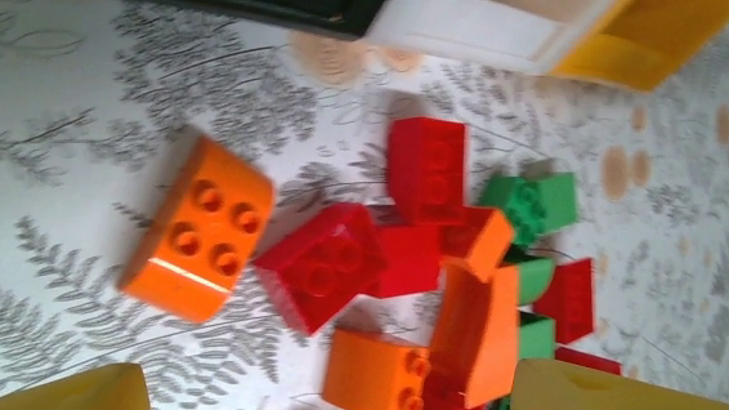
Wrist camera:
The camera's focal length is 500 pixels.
If the robot picked up the outlying orange brick at x=196, y=230, which horizontal direction would it need to carry it to reach the red brick at x=325, y=263?
right
Given a maximum jaw aperture of 48 millimetres, is the outlying orange brick at x=196, y=230 too wide to be grasped between the jaws? Write 1 for yes and 0 for no.
0
